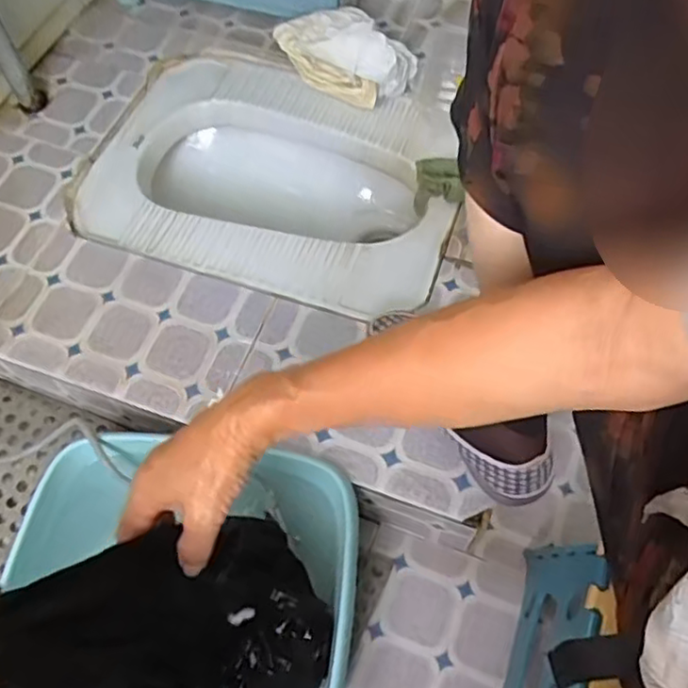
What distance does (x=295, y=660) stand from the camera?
1.936 ft

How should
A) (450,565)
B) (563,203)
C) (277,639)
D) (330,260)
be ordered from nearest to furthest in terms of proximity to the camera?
(563,203), (277,639), (450,565), (330,260)

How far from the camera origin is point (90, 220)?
2.765 feet

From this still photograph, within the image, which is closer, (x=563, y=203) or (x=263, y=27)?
(x=563, y=203)

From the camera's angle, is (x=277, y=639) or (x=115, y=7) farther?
(x=115, y=7)

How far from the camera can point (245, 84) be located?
953 mm

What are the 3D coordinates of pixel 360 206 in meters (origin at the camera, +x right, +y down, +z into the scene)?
(0.024, -0.201, 0.961)

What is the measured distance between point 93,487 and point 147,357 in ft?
0.502

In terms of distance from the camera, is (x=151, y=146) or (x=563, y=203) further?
(x=151, y=146)

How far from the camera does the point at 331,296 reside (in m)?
0.777

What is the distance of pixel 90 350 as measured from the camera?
29.14 inches

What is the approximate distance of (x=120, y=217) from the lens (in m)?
0.848

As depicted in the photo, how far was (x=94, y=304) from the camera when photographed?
30.08 inches

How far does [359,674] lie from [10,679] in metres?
0.435

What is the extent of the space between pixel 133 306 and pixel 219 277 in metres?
0.105

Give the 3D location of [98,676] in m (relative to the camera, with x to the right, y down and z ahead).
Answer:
(-0.142, 0.193, 0.381)

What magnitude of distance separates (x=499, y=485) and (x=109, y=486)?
15.24 inches

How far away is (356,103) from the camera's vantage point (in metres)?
0.912

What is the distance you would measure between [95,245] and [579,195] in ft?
2.072

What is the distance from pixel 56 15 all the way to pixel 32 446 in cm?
65.6

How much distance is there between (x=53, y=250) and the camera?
0.818 metres

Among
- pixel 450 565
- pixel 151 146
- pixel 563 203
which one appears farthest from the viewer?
pixel 151 146

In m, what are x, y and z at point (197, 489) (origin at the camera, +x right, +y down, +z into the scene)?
(-0.090, 0.090, 0.404)
